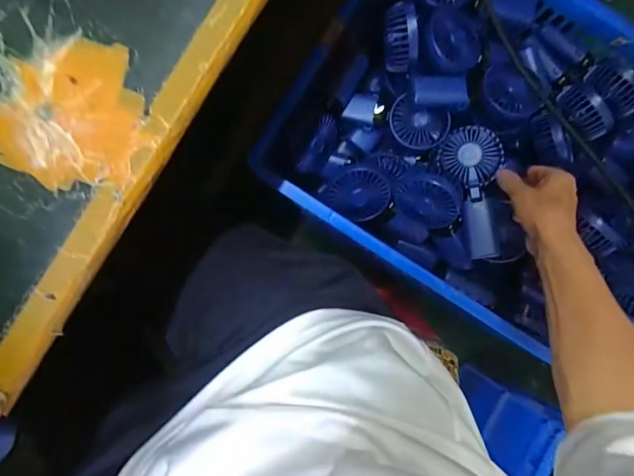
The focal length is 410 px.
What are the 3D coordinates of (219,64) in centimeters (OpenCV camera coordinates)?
(-5.8, -10.2, 24.5)

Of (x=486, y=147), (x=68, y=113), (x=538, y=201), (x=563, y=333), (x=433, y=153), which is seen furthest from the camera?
(x=433, y=153)

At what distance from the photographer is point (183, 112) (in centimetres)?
24.1

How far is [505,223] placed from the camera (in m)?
0.575

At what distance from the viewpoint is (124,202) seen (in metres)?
0.241

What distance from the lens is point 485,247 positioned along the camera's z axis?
1.875 ft

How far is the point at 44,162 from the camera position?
0.769 feet

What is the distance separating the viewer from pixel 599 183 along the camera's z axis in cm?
65.1

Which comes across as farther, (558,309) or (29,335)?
(558,309)

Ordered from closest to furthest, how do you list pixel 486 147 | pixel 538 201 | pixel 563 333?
pixel 563 333 < pixel 538 201 < pixel 486 147

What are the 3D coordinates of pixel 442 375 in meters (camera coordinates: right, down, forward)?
(0.124, 0.136, 0.409)

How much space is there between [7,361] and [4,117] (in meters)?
0.138

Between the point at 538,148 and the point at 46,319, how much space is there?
630 millimetres

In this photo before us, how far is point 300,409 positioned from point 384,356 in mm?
85

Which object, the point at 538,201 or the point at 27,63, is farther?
the point at 538,201

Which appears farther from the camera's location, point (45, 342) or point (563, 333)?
point (563, 333)

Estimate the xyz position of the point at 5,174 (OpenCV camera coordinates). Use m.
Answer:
(-0.176, -0.036, 0.234)

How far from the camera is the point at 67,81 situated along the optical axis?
235 mm

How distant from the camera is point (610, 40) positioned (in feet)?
1.960

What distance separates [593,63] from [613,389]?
500mm

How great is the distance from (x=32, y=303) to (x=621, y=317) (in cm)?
44.6

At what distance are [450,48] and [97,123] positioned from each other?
49.2 centimetres

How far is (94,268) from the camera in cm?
24.5
